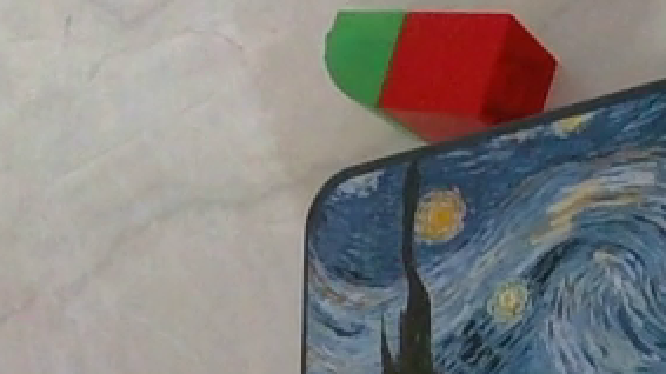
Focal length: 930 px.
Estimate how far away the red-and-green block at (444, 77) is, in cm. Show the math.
Physical span ≈ 6.9 cm
Edge pixels: (333, 77), (551, 77)
Span in the image = 551 − 333 = 218 px
Distance from the camera = focal length × physical span ÷ span in the image = 930 × 6.9 ÷ 218 = 29.4 cm
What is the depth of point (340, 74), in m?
0.295
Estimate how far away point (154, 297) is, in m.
0.374
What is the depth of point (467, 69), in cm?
26.6
